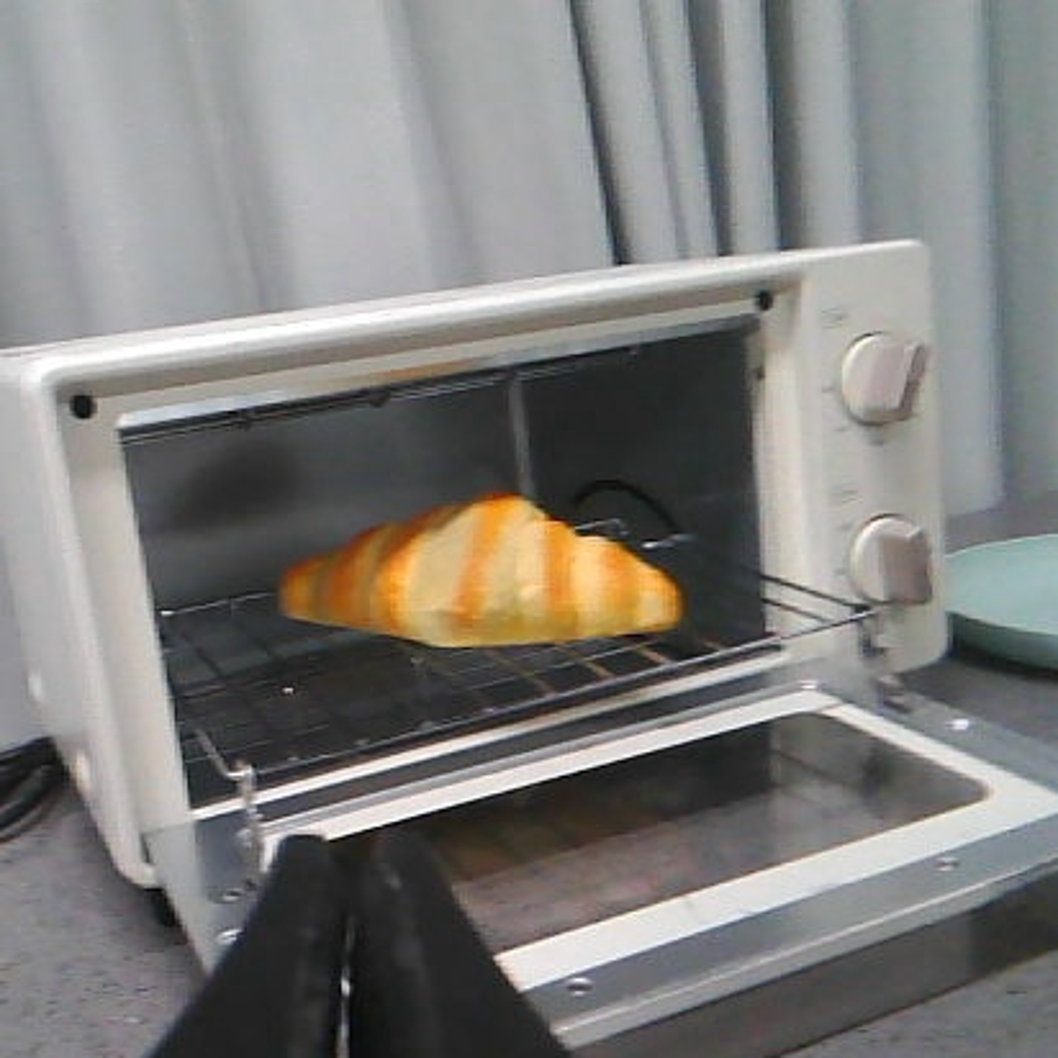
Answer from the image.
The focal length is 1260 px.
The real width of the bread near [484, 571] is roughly 54 mm.
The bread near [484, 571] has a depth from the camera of 461 mm.
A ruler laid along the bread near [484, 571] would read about 143 mm.
